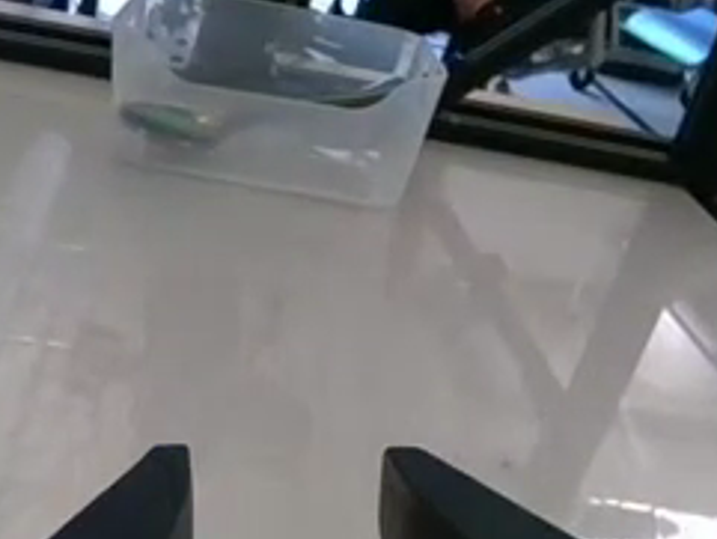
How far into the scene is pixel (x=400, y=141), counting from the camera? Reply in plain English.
I'd estimate 59.8 centimetres.
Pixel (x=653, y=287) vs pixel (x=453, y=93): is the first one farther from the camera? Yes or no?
No.
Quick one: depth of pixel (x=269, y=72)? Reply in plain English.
Pixel (x=269, y=72) sits about 64.6 centimetres away.
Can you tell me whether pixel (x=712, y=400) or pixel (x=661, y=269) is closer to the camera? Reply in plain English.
Pixel (x=712, y=400), it seems.
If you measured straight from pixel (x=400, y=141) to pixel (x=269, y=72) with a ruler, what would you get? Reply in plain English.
About 11.0 centimetres, straight-line.
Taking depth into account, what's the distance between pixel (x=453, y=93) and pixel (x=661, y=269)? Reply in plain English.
That's roughly 21.5 centimetres.
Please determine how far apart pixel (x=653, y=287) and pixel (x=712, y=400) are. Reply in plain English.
It's about 12.5 centimetres.
